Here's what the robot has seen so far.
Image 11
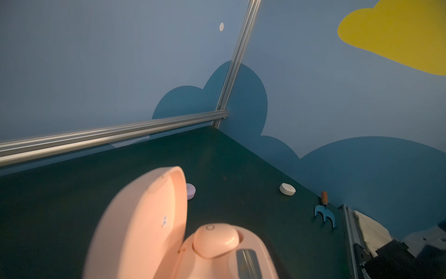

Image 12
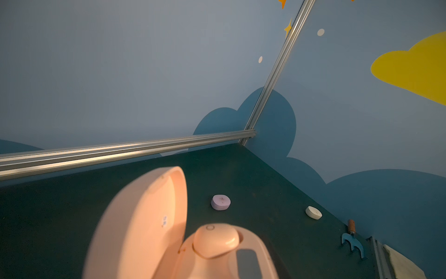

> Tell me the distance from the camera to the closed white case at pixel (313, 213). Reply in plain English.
That's 60.6 centimetres.
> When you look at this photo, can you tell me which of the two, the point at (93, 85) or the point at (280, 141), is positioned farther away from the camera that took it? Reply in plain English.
Probably the point at (280, 141).
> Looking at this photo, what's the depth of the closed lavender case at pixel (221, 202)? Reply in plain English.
45.7 centimetres, roughly.
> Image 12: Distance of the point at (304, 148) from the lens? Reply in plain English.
The depth is 76.7 centimetres.
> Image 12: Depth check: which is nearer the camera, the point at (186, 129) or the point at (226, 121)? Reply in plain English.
The point at (186, 129), by the look of it.
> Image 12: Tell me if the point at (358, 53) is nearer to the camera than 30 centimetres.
No.
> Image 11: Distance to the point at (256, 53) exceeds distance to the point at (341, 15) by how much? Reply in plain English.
That's about 16.7 centimetres.
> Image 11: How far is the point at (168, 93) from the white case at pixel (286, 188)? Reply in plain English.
Somewhere around 54.4 centimetres.
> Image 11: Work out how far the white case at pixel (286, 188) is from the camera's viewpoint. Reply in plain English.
Roughly 59.7 centimetres from the viewpoint.
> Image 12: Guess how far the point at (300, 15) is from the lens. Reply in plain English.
The depth is 66.5 centimetres.
